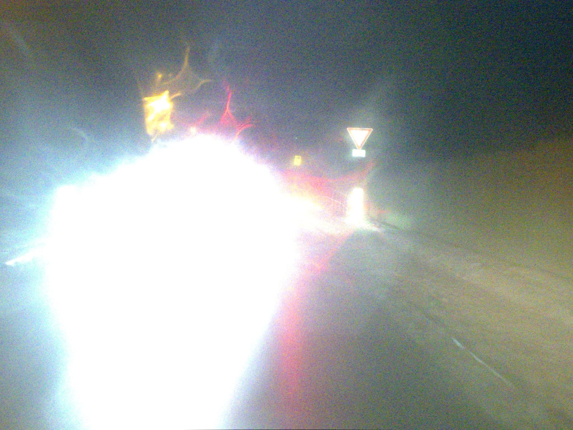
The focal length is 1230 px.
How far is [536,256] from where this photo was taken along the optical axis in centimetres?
2020

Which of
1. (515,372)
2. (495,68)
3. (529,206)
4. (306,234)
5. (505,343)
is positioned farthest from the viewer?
(495,68)

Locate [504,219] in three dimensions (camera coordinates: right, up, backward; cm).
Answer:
(413, -7, -2324)

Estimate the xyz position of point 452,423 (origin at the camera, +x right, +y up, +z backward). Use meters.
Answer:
(1.10, -1.37, -8.15)

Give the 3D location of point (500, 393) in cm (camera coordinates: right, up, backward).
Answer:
(159, -132, -914)

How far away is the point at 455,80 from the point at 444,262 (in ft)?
104

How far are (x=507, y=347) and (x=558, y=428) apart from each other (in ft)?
11.0

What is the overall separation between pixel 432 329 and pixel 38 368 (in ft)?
15.7

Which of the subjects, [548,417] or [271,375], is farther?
[271,375]

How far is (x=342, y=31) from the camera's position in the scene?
40029 millimetres

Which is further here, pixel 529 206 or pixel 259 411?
pixel 529 206

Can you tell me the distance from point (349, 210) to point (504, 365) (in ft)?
99.1

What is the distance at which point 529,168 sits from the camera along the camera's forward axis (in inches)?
832

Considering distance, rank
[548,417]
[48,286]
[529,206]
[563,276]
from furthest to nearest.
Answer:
[48,286], [529,206], [563,276], [548,417]

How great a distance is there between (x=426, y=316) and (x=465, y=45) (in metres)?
38.5

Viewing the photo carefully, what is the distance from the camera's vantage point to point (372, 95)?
40.2 metres

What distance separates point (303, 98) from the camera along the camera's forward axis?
40380mm

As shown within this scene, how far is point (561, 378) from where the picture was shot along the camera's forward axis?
9390 millimetres

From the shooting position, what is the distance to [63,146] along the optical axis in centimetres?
3998

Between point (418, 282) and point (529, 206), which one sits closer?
point (418, 282)

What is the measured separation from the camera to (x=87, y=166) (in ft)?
131

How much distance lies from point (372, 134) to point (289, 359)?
98.0 ft

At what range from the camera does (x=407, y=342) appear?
12.1m
